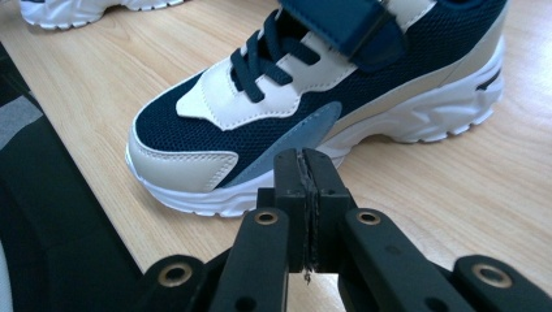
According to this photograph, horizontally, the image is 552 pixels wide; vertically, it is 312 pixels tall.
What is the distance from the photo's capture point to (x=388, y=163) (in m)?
0.165

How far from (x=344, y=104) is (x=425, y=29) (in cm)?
4.3

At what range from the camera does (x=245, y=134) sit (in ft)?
0.430

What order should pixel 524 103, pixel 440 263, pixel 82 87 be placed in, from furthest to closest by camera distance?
pixel 82 87 → pixel 524 103 → pixel 440 263

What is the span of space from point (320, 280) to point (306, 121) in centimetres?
7.6

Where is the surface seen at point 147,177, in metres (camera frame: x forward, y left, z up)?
(0.145, 0.065, -0.011)

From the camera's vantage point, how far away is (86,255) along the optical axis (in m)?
0.226

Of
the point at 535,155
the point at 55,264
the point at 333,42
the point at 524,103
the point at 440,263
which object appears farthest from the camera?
the point at 55,264

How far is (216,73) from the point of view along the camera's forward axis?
0.144 meters

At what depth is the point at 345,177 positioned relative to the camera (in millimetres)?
163

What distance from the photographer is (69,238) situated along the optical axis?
236 mm

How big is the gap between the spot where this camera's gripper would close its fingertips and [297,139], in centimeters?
2.7

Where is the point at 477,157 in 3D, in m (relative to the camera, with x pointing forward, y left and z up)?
(0.160, -0.115, -0.001)

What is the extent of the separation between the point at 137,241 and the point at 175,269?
0.118 m

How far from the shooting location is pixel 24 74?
273 mm

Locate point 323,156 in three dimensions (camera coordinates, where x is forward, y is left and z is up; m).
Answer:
(0.099, -0.017, 0.000)

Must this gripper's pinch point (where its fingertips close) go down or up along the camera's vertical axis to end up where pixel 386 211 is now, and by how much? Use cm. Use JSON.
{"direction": "down", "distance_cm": 2.1}

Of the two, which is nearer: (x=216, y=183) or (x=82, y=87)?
(x=216, y=183)

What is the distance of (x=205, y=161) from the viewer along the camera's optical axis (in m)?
0.134

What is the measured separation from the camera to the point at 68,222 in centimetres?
24.5

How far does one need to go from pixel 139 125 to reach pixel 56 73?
0.195 metres

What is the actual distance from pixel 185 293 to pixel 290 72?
9.9 cm

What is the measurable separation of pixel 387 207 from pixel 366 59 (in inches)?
3.09

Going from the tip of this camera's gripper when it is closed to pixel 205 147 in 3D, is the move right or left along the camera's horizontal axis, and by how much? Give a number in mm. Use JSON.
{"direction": "left", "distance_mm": 42}

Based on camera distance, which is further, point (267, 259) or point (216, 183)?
point (216, 183)

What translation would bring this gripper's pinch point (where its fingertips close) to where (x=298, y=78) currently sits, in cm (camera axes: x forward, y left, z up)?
(1.2, -0.2, 4.2)

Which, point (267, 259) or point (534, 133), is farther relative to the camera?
point (534, 133)
